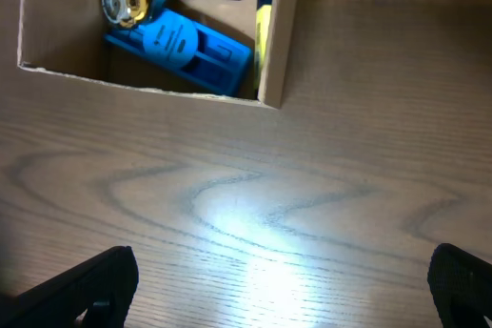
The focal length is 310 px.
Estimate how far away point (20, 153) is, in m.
0.347
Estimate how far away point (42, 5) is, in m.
0.235
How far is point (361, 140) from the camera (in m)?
0.306
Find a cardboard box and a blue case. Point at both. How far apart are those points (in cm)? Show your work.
Cardboard box: pixel (65, 50), depth: about 26.4 cm
Blue case: pixel (172, 41), depth: about 28.6 cm
Offset in the image plane: about 8.7 cm
Depth offset = 28.6 - 26.4 = 2.2 cm
Total distance = sqrt(offset in the image plane^2 + depth offset^2) = sqrt(8.7^2 + 2.2^2) = 9.0 cm
